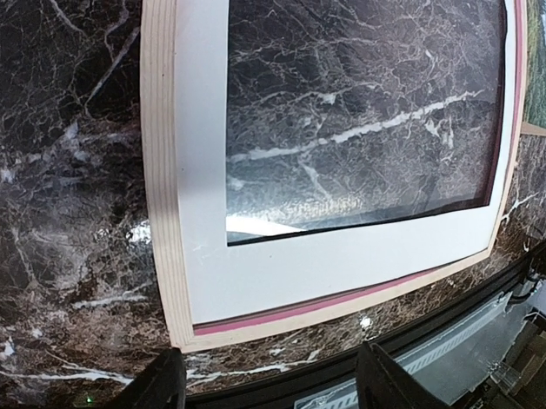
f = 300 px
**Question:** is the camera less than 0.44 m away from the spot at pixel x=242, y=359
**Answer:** Yes.

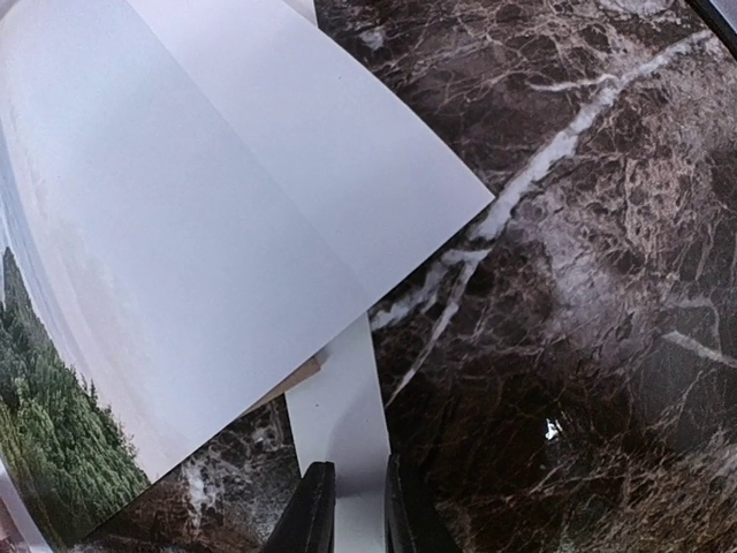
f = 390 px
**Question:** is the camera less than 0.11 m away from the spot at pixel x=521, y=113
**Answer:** Yes.

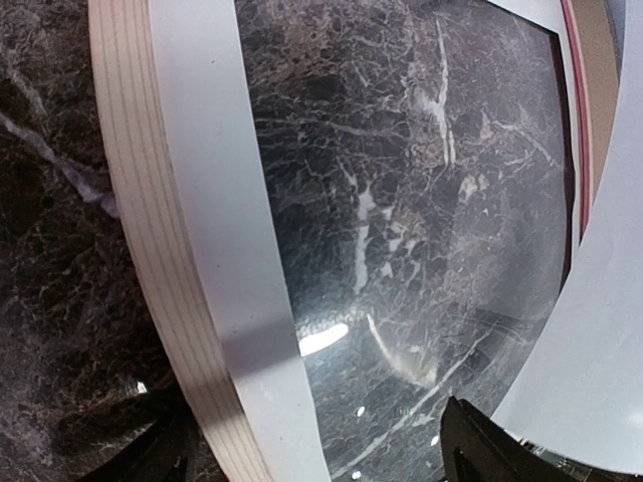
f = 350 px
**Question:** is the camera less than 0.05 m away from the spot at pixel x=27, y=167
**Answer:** No.

